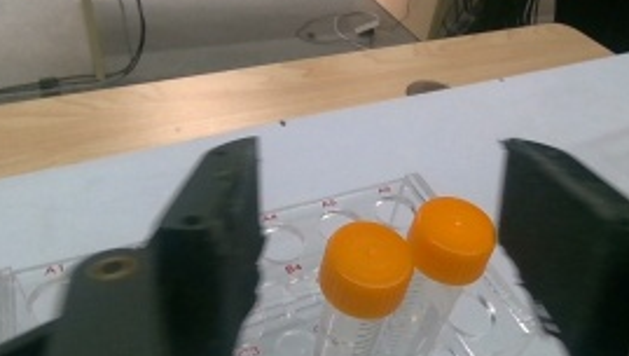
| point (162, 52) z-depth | 65 in |
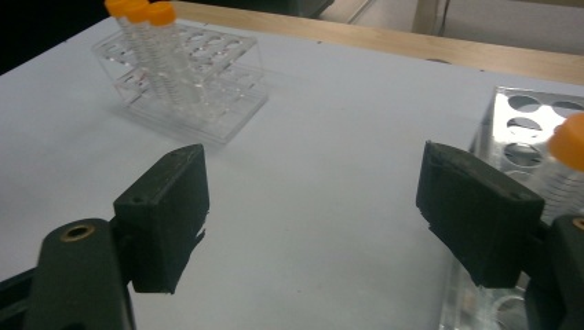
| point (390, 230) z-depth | 9 in |
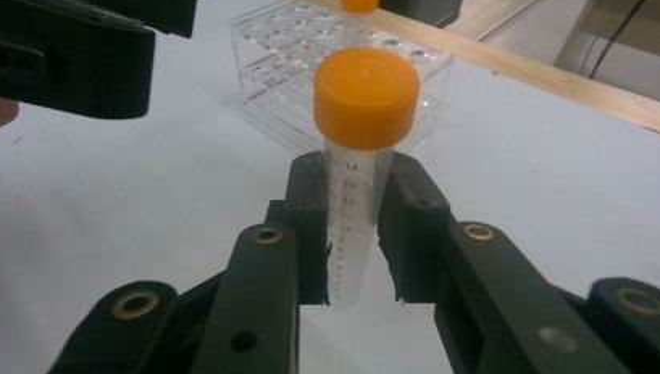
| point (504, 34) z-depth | 78 in |
